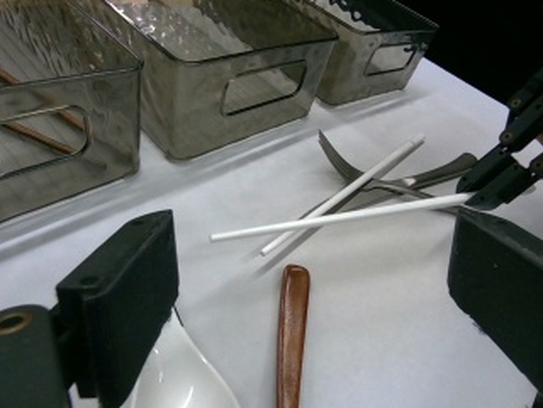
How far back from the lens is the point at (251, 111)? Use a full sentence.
Relative to the camera, the point at (251, 111) sits at a depth of 27.6cm.
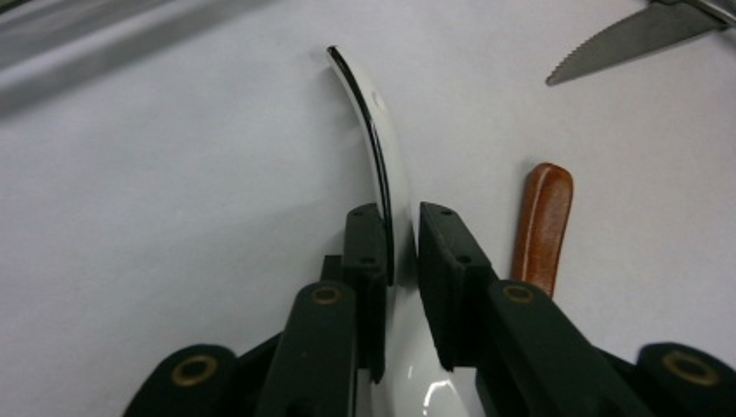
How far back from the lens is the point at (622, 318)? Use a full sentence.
Relative to the camera, the point at (622, 318) sits at a depth of 13.7cm.
